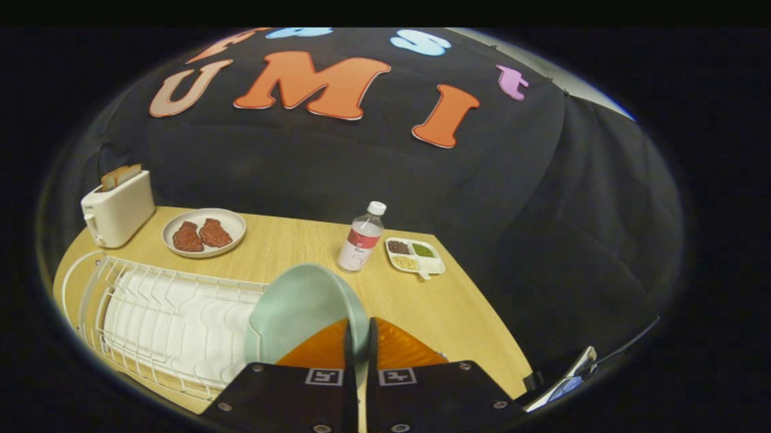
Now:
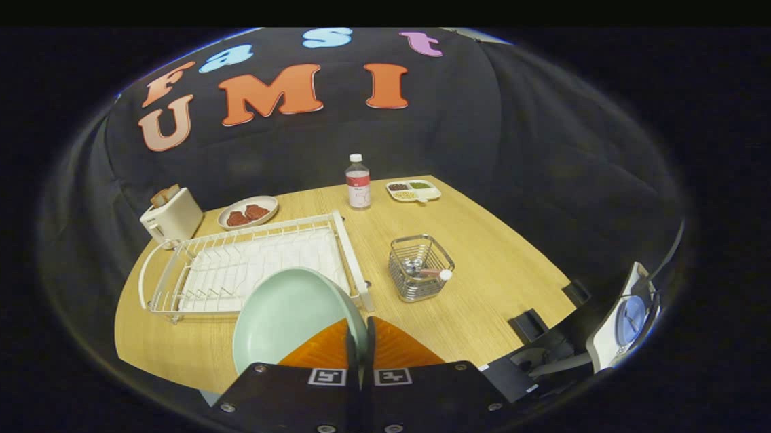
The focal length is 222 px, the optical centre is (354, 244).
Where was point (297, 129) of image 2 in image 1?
[314, 137]
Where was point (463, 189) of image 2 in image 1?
[456, 257]
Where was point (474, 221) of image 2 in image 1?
[473, 315]
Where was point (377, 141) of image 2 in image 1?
[395, 180]
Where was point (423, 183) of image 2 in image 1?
[427, 249]
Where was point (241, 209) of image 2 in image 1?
[198, 222]
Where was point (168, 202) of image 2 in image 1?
[117, 188]
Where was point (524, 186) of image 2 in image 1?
[521, 270]
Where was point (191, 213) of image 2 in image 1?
[138, 207]
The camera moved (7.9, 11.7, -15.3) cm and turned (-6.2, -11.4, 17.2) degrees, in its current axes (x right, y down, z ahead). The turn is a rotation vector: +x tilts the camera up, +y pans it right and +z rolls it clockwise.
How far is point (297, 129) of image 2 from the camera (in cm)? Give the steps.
Match in image 1: (314, 137)
Lens distortion: too large to triangulate
Estimated depth ≈ 64.5 cm
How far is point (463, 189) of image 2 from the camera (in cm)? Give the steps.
Match in image 1: (456, 257)
Lens distortion: too large to triangulate
Estimated depth ≈ 94.7 cm
